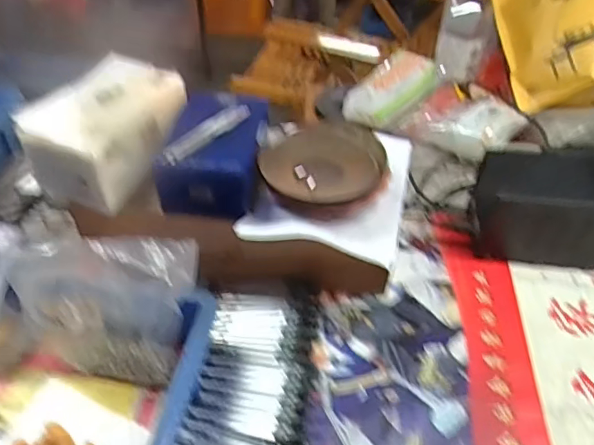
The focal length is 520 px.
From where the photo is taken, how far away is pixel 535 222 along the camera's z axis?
22.55 inches

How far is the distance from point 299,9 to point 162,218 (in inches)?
79.24

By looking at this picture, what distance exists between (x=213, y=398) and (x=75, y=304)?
149 mm

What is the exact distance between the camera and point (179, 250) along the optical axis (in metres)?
0.45

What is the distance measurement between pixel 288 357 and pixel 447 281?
0.677 feet

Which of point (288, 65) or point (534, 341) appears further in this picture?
point (288, 65)

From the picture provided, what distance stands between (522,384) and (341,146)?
0.965 feet

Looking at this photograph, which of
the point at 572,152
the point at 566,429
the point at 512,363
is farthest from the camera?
the point at 572,152

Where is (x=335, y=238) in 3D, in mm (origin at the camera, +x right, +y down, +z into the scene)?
(36, 15, 488)

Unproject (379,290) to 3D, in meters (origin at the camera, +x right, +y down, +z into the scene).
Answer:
(0.092, 0.075, 0.576)

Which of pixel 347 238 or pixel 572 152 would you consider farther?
pixel 572 152

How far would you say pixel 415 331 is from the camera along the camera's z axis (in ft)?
1.78

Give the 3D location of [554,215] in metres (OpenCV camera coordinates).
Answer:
(0.273, -0.007, 0.553)

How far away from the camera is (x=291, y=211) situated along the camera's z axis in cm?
50.1

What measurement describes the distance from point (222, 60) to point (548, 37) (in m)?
1.99

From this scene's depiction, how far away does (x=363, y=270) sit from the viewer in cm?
57.7

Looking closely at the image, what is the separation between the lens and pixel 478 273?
23.48 inches

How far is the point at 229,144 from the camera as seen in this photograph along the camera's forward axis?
0.52 metres

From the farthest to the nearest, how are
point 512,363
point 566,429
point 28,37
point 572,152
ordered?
point 28,37 > point 572,152 > point 512,363 > point 566,429

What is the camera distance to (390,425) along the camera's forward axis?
470mm

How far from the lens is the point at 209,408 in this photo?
470 mm

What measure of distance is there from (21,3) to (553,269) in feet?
4.84
